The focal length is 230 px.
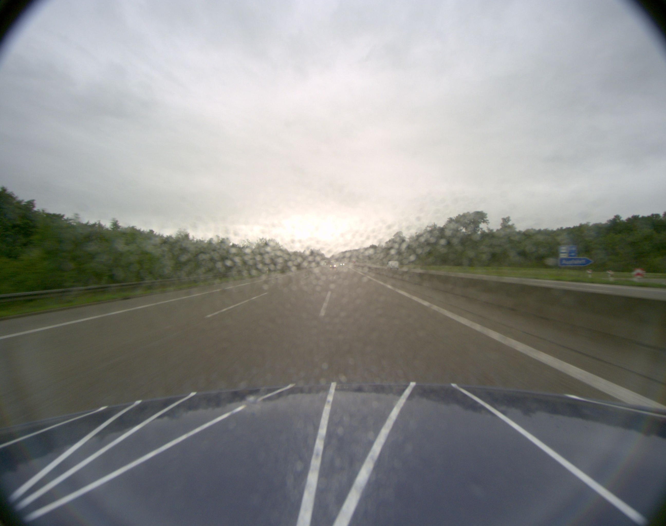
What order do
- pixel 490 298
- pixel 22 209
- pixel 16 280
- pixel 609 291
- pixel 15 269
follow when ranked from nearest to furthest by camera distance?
pixel 490 298
pixel 16 280
pixel 609 291
pixel 15 269
pixel 22 209

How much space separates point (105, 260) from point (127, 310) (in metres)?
9.83

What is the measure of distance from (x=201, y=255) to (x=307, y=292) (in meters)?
23.1

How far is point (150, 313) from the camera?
8.68 m

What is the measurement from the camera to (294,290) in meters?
15.2

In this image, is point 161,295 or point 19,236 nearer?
point 161,295

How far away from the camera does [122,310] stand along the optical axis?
31.3 ft

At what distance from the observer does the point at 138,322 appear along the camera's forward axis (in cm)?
741

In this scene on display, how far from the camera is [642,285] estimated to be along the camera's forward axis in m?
17.3

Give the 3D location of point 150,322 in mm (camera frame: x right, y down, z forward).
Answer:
(-5748, 1783, 7333)

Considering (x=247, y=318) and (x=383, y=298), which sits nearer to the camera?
(x=247, y=318)

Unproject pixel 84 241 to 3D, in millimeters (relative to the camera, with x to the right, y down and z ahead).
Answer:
(-15493, -1508, 14508)

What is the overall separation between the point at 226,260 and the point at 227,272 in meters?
1.78

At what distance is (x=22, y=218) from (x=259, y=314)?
59359 millimetres

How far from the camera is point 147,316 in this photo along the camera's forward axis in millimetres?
8278

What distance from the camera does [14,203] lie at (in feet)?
133

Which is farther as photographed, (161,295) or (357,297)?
(161,295)

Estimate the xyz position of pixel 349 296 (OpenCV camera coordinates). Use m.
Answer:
(0.75, 1.53, 11.63)

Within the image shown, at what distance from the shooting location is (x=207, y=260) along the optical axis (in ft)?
95.8

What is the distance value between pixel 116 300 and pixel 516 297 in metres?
17.1

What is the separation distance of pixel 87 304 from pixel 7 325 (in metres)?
3.16

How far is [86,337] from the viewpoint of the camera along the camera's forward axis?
5920 mm

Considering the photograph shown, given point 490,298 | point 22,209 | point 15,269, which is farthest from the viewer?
point 22,209
